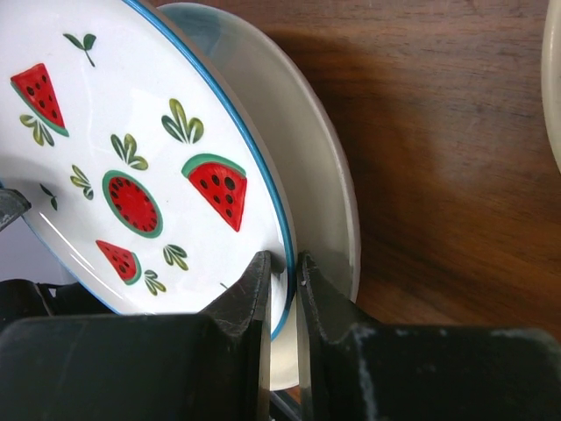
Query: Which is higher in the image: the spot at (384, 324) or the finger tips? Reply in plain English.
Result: In the image, the finger tips appear higher than the spot at (384, 324).
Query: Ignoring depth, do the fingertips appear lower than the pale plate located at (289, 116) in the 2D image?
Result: Yes.
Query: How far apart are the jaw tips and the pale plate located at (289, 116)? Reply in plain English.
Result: The pale plate located at (289, 116) is located 59 millimeters from the end effector's fingertips.
